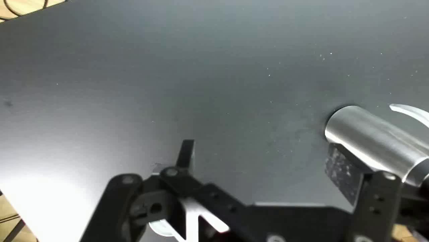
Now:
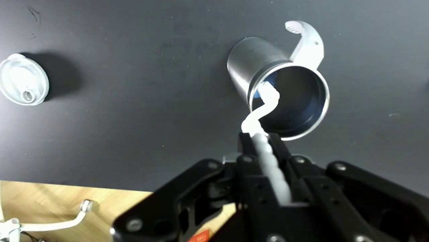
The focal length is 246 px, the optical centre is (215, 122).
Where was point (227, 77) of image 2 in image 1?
[328, 145]
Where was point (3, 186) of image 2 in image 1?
out of view
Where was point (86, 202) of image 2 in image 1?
out of view
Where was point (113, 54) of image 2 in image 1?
[229, 168]
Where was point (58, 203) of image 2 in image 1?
out of view
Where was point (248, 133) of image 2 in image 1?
moved
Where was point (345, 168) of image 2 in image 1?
on the gripper
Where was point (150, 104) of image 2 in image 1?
[269, 191]
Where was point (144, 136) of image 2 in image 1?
hidden
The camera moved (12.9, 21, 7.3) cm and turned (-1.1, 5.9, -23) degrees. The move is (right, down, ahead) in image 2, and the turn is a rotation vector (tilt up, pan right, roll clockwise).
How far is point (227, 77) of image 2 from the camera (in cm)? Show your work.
Match in image 1: (328, 145)
Lens distortion: small
Without the rotation = (328, 145) rotated by (1.1, -5.9, 23) degrees = (283, 175)
Shift in y = 175 - 77 = 98 px
Pixels from centre = 175 - 122 = 53 px
Depth = (focal length * move down - pixels from centre * move ahead) / shift = (246 * 21 - 53 * 7.3) / 98 = (5166 - 386.9) / 98 = 4779.1 / 98 = 48.8 cm
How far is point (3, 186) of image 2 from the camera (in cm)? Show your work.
Match in image 1: out of view, so can't triangulate
Depth by eye ~ 142.8 cm
